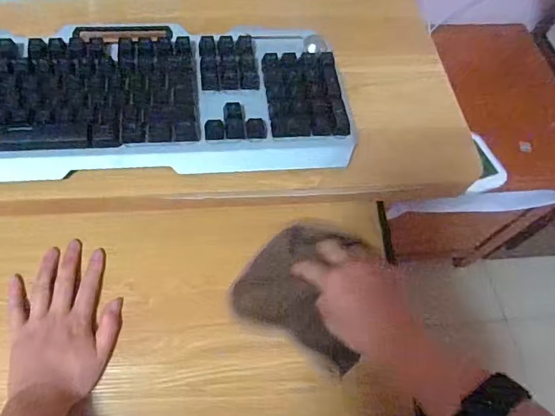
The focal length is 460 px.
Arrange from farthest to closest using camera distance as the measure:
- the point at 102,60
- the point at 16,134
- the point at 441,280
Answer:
the point at 441,280 > the point at 102,60 > the point at 16,134

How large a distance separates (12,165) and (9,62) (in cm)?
10.6

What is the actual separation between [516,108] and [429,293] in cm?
52.9

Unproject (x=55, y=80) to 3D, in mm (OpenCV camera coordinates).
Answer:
(-208, -120, 409)

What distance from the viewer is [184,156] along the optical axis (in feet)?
1.376

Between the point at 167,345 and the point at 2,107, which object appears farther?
the point at 167,345

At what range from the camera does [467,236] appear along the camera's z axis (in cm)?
123.1

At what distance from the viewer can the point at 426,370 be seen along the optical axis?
4.364 ft

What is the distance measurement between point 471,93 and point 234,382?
88.3 centimetres

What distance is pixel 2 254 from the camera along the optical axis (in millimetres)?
516

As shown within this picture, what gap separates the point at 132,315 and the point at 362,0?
1.495 ft

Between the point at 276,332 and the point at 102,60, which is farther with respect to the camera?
the point at 276,332

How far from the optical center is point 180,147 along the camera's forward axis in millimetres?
419

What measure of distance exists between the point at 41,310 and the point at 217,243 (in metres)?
0.235

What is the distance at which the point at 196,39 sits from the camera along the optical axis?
17.95 inches

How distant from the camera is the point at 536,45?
0.977 metres

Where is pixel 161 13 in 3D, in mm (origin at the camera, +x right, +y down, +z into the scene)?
(-137, -230, 523)

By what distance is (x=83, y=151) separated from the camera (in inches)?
15.66

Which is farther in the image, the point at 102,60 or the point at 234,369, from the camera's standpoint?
the point at 234,369

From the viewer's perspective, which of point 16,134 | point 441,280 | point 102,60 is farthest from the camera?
point 441,280

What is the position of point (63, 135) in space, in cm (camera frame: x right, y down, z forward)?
(-19.2, -6.5, 39.6)

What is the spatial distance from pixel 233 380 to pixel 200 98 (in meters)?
0.302

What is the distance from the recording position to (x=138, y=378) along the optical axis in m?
0.482
